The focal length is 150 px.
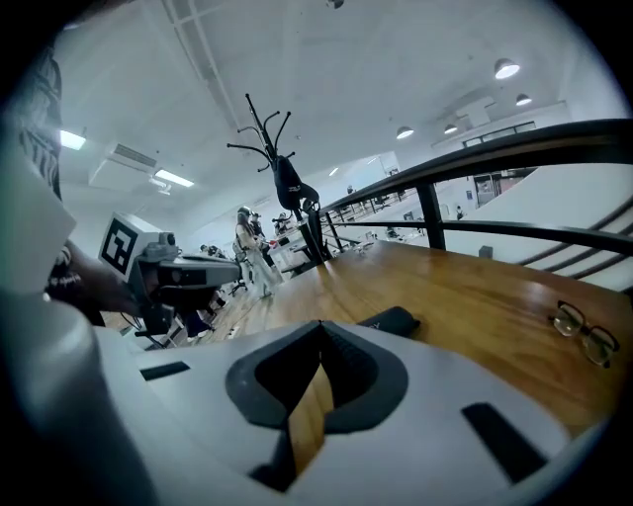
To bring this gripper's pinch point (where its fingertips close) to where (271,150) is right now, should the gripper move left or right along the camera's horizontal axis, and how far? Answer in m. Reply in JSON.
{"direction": "left", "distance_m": 0.257}

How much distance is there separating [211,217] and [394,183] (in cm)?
521.6

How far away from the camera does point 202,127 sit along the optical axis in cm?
194.9

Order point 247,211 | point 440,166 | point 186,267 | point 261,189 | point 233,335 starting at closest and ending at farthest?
point 186,267
point 440,166
point 233,335
point 247,211
point 261,189

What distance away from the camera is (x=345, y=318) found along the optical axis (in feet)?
1.15

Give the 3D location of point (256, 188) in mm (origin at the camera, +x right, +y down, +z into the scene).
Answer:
(-1960, -1811, 4175)

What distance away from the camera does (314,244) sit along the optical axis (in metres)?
0.84

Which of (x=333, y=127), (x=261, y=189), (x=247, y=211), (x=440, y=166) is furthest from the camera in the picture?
(x=261, y=189)

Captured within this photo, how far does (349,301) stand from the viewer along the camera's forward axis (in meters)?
0.41

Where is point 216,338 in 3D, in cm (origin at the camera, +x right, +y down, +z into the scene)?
(-160.3, 139.4, 179.8)

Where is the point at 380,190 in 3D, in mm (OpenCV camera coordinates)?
(292, -283, 681)

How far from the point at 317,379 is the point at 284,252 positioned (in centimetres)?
201.2

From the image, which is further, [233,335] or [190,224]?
[190,224]

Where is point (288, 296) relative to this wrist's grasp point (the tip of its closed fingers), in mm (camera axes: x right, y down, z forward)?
(-130, 155, 495)

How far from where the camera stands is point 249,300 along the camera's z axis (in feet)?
9.00

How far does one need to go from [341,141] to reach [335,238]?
361.0 centimetres

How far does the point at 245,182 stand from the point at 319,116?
2.77m

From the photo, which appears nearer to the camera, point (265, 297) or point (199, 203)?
point (265, 297)

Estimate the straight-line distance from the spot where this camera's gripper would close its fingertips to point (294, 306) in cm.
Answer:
44.3

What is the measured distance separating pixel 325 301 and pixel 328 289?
7.3cm

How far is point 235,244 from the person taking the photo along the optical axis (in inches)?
91.91

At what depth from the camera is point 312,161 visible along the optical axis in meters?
4.03

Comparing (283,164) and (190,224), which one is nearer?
(283,164)

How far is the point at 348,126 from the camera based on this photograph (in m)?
3.53

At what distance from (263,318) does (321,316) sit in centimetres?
192.9

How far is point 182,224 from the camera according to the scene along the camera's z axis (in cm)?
380.8

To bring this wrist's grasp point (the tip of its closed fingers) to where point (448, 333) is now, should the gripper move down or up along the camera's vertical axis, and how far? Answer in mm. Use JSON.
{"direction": "down", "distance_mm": 96}
